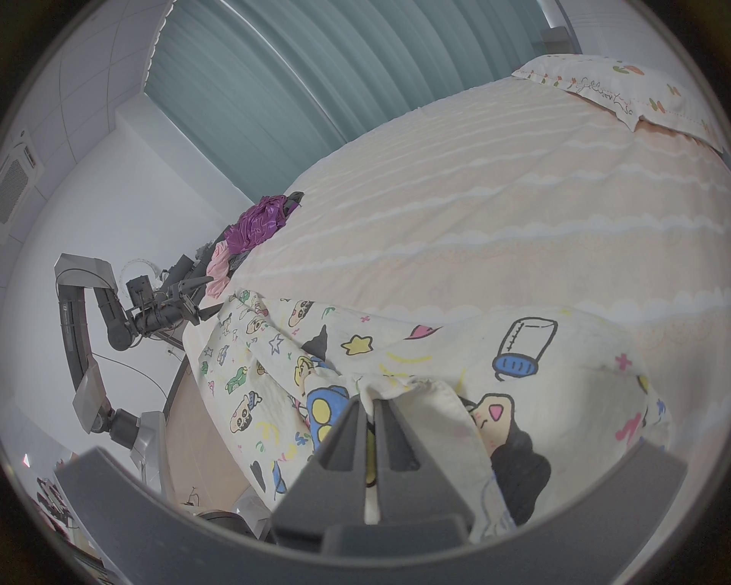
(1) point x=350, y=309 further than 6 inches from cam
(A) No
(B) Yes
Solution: (B) Yes
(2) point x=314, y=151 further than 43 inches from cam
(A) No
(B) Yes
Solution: (B) Yes
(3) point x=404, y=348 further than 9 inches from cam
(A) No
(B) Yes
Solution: (A) No
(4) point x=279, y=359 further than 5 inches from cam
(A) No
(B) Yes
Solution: (B) Yes
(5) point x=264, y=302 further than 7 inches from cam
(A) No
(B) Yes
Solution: (B) Yes
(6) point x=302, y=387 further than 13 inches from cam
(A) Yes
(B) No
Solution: (B) No
